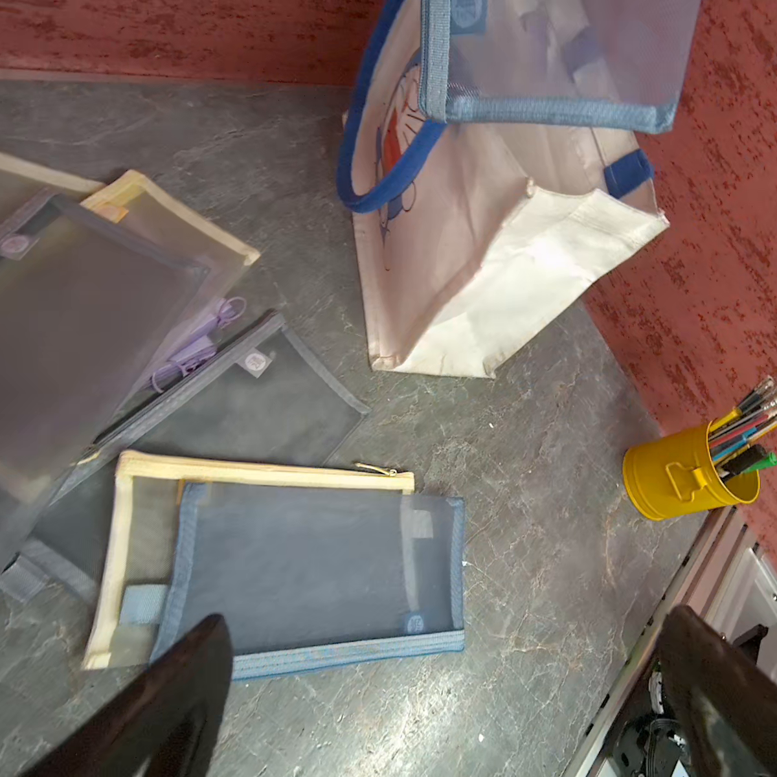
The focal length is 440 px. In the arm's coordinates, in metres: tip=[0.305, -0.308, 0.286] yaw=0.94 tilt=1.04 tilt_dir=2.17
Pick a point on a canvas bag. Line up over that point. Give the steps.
Canvas bag: at (498, 214)
Going straight down, the gripper lands at: (251, 629)
Error right in the picture ≈ 0.075 m
Error up in the picture ≈ 0.222 m
Picture right, in the arm's axes = (cos(yaw), sin(yaw)) = (cos(0.94), sin(0.94)) = (0.590, 0.808)
Picture up, in the arm's axes = (-sin(yaw), cos(yaw)) = (-0.808, 0.590)
Move = error right · picture right + error up · picture up = 0.075 · (0.590, 0.808) + 0.222 · (-0.808, 0.590) = (-0.135, 0.192) m
Target = tip + move = (0.305, -0.308) + (-0.135, 0.192) = (0.170, -0.116) m
Distance to move = √((-0.135)² + 0.192²) = 0.235 m
Lined up before the move (within 0.02 m)? 0.235 ≥ 0.02, so no
